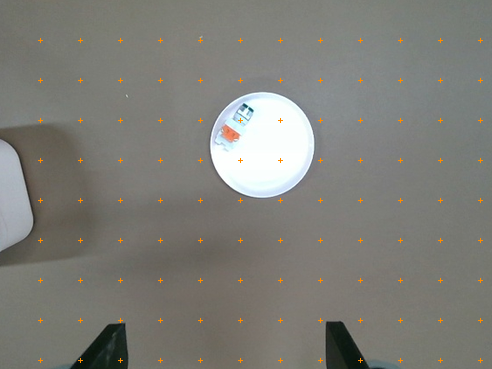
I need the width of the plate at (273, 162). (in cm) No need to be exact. For the plate at (273, 162), the width is 18 centimetres.
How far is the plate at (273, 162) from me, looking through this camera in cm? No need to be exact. The depth at the plate at (273, 162) is 61 centimetres.
